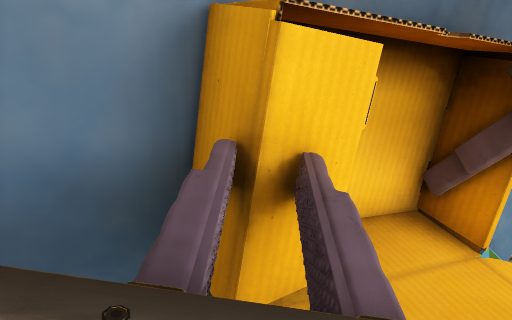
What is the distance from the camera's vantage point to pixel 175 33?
233 mm

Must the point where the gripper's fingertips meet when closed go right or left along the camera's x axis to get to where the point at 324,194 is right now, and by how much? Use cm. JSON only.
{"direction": "right", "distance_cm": 2.1}

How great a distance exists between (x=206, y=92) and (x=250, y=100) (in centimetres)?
5.8

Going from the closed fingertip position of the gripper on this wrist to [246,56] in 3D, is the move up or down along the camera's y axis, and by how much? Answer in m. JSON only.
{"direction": "up", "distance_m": 0.054}

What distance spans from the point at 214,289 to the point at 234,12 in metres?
0.158

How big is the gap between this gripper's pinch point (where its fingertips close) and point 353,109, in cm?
5.9

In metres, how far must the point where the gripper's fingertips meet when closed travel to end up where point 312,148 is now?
0.026

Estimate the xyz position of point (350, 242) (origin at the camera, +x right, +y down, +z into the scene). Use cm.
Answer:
(3.0, 2.6, 12.4)

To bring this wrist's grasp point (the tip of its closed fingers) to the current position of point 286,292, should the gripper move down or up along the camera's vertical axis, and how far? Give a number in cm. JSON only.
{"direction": "down", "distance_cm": 7.7}

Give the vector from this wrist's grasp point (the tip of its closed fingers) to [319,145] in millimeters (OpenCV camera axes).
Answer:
(29, -12, 4)

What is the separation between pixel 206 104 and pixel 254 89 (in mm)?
62

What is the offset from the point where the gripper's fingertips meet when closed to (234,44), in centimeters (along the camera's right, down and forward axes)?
(-1.6, -6.4, -0.3)

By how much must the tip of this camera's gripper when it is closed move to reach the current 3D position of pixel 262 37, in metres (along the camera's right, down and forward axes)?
(-0.002, -0.059, -0.028)

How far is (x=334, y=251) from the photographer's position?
12.0 cm

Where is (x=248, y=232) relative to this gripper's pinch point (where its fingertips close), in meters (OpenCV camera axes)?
(-0.009, 0.033, -0.005)

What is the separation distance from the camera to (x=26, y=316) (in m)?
0.066

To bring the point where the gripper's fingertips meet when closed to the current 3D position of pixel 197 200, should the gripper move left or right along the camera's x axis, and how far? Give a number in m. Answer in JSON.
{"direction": "left", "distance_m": 0.025}

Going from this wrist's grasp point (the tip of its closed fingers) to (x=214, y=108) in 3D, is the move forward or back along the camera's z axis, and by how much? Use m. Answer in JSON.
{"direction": "forward", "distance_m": 0.023}

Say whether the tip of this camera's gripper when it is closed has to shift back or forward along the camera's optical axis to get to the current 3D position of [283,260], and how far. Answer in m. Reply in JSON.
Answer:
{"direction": "forward", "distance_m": 0.021}

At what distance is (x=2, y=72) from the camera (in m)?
0.201
